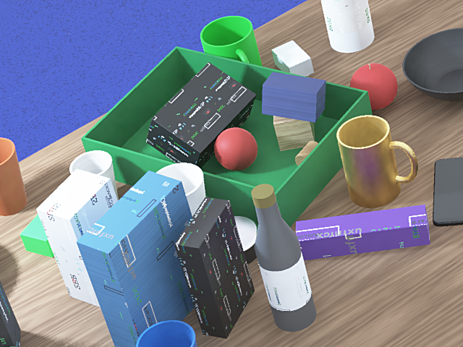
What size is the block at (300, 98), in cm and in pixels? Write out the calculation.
Real size ≈ 9.7 cm
Edges: (263, 92), (324, 102)
Size in pixels = √((324 - 263)² + (102 - 92)²) = 62 px
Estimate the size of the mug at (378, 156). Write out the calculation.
Real size ≈ 13.3 cm
Edges: (369, 116), (389, 203)
Size in pixels = √((389 - 369)² + (203 - 116)²) = 89 px
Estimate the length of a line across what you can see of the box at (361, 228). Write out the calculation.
Real size ≈ 5.6 cm
Edges: (360, 213), (365, 252)
Size in pixels = √((365 - 360)² + (252 - 213)²) = 39 px
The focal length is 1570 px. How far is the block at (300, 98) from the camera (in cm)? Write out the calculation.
Distance from the camera = focal length × real size / size in pixels = 1570 × 9.7 / 62 = 245.6 cm
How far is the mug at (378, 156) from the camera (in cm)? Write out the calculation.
Distance from the camera = focal length × real size / size in pixels = 1570 × 13.3 / 89 = 234.6 cm
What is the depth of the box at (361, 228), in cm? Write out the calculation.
Distance from the camera = focal length × real size / size in pixels = 1570 × 5.6 / 39 = 225.4 cm
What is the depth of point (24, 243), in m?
2.42
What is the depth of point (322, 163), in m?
2.37
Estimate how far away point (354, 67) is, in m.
2.62
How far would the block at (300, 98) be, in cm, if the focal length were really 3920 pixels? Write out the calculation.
Distance from the camera = focal length × real size / size in pixels = 3920 × 9.7 / 62 = 613.3 cm
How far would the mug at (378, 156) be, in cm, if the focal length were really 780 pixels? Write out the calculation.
Distance from the camera = focal length × real size / size in pixels = 780 × 13.3 / 89 = 116.6 cm
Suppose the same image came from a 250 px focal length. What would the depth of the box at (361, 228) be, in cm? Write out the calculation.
Distance from the camera = focal length × real size / size in pixels = 250 × 5.6 / 39 = 35.9 cm
